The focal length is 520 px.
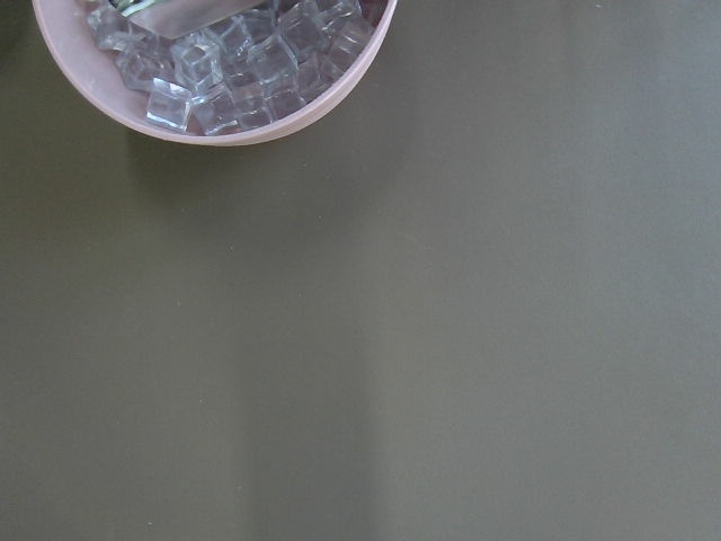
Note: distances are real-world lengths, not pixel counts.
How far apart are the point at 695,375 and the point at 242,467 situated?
255 millimetres

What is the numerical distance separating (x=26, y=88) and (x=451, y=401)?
0.32m

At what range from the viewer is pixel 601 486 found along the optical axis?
280 millimetres

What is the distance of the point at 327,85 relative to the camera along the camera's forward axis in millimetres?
250

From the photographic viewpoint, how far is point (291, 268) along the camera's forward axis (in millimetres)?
301

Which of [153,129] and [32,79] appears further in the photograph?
[32,79]

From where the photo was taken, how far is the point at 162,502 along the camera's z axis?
311 millimetres

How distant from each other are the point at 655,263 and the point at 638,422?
85 millimetres

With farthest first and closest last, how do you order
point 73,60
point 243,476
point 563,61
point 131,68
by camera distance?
point 243,476 > point 563,61 > point 131,68 > point 73,60

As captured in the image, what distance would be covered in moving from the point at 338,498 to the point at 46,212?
0.25 metres

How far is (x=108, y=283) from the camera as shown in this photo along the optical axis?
0.32 m

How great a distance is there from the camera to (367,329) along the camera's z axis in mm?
295

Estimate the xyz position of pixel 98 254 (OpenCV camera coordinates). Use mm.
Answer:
(-160, -9, 316)

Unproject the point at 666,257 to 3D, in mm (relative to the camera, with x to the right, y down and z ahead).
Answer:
(162, -6, 276)

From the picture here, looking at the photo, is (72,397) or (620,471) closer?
(620,471)

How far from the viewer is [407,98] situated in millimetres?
293

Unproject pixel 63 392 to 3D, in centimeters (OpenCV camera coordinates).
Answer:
(-18.3, 7.6, 31.9)

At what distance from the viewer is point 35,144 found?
0.32 meters

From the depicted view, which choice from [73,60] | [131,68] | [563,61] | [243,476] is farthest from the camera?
[243,476]

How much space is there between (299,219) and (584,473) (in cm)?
21.0

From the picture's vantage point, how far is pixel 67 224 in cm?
31.8

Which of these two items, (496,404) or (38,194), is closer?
(496,404)

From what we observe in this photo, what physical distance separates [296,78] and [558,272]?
170mm
